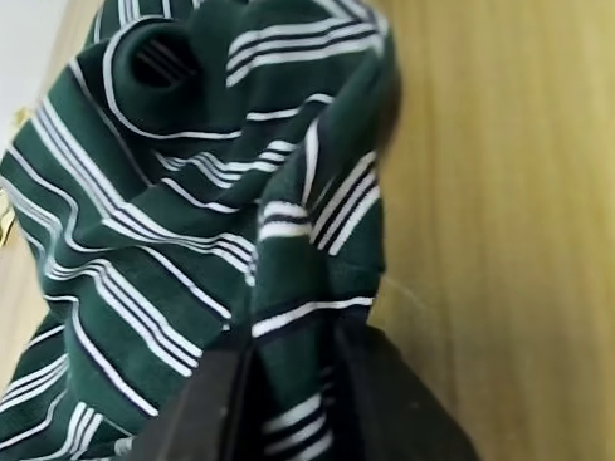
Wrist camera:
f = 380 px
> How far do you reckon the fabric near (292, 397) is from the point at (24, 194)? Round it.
The estimated distance from the point at (24, 194) to the fabric near (292, 397) is 7 inches.
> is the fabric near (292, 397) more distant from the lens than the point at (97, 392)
no
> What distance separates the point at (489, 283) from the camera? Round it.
The camera is separated from the point at (489, 283) by 4 inches.
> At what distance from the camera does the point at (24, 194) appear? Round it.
In camera coordinates, the point at (24, 194) has a depth of 7 inches.
